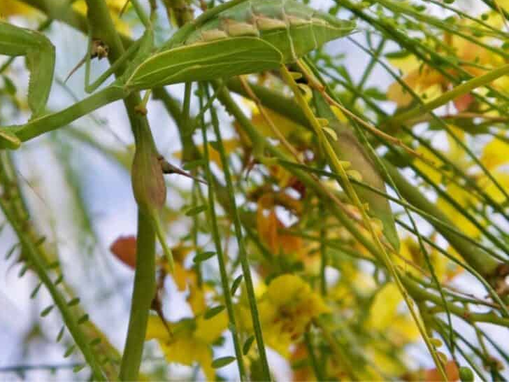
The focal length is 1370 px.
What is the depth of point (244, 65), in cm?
22.4
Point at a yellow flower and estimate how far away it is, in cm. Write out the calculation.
Position in the image: (284, 312)
Edges: (248, 331), (310, 287)
Size in the image = sqrt((310 - 248)^2 + (331 - 287)^2) = 76 px
True size: about 1.7 cm
Distance = focal length * true size / size in the image = 1370 * 1.7 / 76 = 30.6 cm
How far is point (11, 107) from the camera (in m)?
0.38
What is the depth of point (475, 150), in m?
0.34
